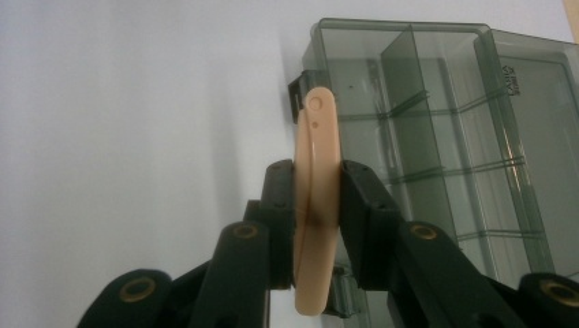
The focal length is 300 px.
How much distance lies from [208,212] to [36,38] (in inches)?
5.68

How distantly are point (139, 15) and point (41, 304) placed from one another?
0.176 metres

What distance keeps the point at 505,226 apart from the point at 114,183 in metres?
0.262

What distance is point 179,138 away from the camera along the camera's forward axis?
184 mm

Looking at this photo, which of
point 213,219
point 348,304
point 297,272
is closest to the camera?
point 297,272

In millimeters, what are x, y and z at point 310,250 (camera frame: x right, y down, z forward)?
(7, 26, 91)

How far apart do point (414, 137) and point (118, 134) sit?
0.187 meters

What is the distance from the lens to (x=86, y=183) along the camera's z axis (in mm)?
167

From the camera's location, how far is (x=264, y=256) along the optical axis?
0.060 meters

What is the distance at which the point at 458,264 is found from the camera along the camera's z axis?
5.8cm

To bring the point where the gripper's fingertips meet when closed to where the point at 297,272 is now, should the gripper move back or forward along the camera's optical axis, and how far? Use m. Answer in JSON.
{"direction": "back", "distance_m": 0.019}

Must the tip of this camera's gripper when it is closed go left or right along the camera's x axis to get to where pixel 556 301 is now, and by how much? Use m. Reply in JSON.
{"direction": "right", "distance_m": 0.038}

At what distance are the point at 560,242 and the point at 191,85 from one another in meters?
0.303

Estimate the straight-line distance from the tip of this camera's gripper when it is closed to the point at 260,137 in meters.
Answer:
0.091

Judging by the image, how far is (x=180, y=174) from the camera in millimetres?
180

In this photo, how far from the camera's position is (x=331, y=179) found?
3.38 inches

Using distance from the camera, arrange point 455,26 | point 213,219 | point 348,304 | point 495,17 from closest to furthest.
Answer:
1. point 348,304
2. point 213,219
3. point 455,26
4. point 495,17

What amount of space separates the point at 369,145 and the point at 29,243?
0.211 m

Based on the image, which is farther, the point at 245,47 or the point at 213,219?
the point at 245,47

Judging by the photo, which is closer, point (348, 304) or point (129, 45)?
point (348, 304)

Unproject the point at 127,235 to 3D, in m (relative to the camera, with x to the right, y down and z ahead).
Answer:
(-0.091, 0.041, 0.167)

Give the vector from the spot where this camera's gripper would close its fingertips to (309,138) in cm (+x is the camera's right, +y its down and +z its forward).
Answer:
(-0.3, -1.4, -2.9)

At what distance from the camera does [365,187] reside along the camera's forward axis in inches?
3.07

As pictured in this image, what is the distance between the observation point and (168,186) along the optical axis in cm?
17.7

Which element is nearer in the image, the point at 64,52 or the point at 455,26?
the point at 64,52

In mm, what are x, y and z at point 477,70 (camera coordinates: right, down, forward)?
(142, -70, 222)

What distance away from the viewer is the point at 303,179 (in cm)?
8.7
